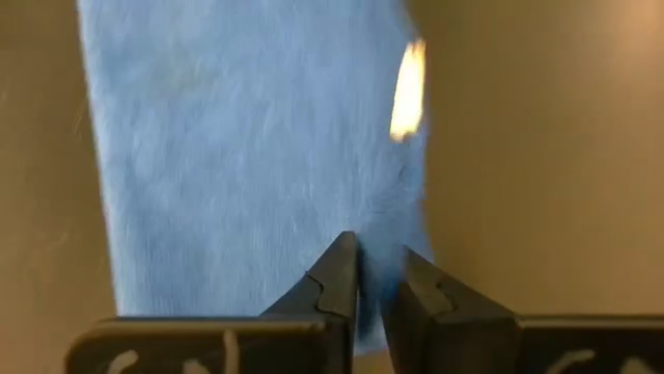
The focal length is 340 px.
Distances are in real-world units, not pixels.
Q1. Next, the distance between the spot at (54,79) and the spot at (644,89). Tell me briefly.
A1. The distance is about 0.289 m.

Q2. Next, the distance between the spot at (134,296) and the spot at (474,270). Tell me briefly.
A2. The distance is about 0.146 m.

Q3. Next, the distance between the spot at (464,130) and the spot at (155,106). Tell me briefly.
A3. The distance is about 0.141 m.

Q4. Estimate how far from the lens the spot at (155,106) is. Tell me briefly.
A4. Approximately 0.147 m.

